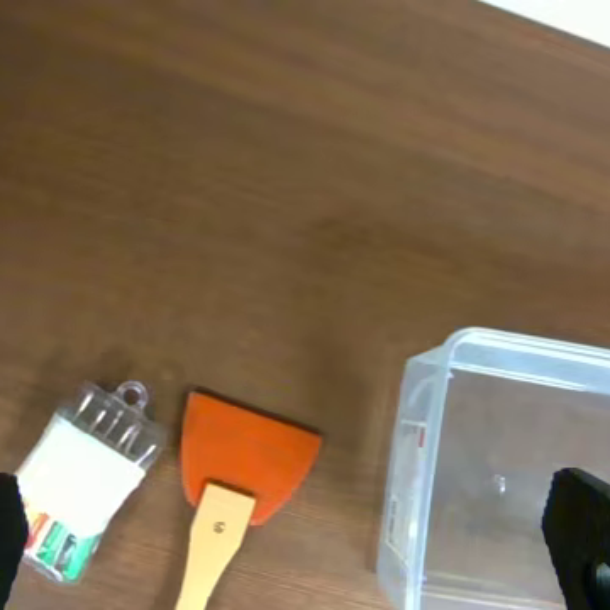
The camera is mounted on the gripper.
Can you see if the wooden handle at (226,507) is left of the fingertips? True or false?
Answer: True
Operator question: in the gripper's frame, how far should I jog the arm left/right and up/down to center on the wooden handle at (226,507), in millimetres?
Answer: Left 41 millimetres, then down 203 millimetres
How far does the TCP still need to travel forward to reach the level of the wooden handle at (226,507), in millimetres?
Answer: 193 millimetres
